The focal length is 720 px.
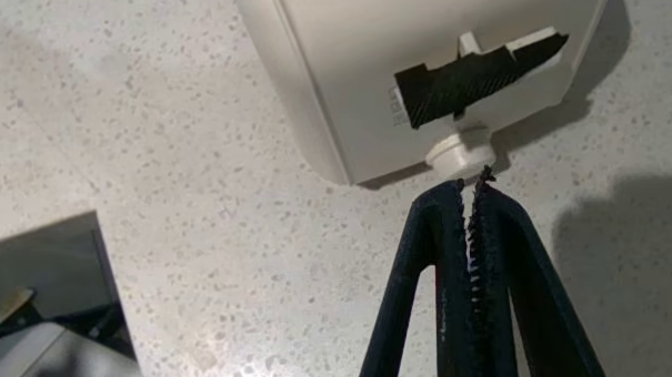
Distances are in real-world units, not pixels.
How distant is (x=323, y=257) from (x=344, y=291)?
0.02m

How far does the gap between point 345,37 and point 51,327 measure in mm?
956

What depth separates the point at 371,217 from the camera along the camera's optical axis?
1.239 ft

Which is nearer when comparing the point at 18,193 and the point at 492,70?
the point at 492,70

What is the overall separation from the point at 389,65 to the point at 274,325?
7.27 inches

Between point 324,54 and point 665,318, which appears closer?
point 324,54

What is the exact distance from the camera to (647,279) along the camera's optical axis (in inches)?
14.08

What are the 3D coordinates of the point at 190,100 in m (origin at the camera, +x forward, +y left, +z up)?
(0.399, 0.078, 0.047)

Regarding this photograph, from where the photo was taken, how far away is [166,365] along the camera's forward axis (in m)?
0.37

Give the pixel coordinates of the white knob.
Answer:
(459, 156)

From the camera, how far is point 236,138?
15.45 inches

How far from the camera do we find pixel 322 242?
0.38m

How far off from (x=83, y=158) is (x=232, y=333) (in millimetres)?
125

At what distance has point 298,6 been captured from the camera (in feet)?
0.73

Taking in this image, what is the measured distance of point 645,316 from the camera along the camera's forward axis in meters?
0.35

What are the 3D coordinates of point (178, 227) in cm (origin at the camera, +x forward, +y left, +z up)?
(38.6, 8.3, -2.1)

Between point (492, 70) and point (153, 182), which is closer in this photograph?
point (492, 70)

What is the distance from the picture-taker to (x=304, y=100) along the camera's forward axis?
24.5 cm
